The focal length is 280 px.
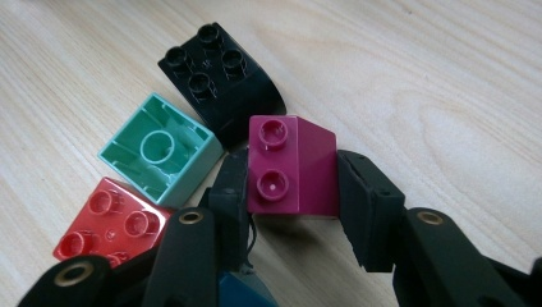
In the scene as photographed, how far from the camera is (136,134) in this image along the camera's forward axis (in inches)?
4.30

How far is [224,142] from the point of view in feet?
0.369

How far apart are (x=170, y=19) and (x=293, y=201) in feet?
0.410

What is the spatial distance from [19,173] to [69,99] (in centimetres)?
4.1

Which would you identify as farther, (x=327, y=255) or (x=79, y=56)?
(x=79, y=56)

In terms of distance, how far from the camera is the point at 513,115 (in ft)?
0.396

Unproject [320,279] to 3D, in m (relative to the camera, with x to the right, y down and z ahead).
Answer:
(0.019, 0.049, 0.107)

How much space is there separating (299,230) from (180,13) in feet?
0.418

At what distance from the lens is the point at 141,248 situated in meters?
0.096

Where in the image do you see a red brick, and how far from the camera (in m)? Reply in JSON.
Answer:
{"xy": [109, 224], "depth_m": 0.099}

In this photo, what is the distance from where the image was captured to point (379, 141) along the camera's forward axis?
4.77 inches

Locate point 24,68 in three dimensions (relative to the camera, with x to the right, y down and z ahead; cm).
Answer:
(-12.8, -4.4, 14.4)

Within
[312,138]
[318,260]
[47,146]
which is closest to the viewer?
[312,138]

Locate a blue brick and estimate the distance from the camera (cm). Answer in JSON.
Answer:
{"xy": [239, 291], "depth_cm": 6.8}

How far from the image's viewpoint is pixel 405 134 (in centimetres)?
12.1

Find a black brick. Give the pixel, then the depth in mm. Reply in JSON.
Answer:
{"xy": [220, 79], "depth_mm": 112}

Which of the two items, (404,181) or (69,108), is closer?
(404,181)

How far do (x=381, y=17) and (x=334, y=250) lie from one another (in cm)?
11.5

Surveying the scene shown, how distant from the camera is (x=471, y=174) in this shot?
0.115 meters

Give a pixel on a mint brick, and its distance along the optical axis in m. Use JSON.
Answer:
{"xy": [160, 150], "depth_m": 0.109}

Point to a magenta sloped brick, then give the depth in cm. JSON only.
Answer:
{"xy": [290, 166], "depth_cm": 8.0}

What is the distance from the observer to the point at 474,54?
131 mm
